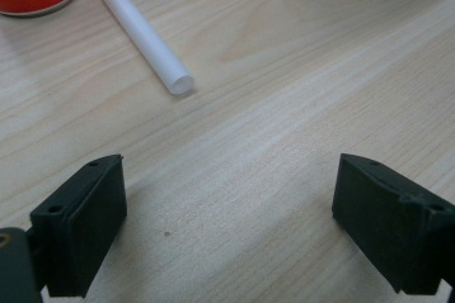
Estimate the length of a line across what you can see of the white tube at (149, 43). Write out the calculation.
Real span ≈ 1.1 cm
Opposite edges: (140, 50), (158, 37)
Span in pixels = sqrt((158 - 140)^2 + (50 - 37)^2) = 22 px
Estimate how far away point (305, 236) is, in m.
0.099
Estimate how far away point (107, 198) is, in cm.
7.7
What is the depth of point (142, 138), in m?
0.118
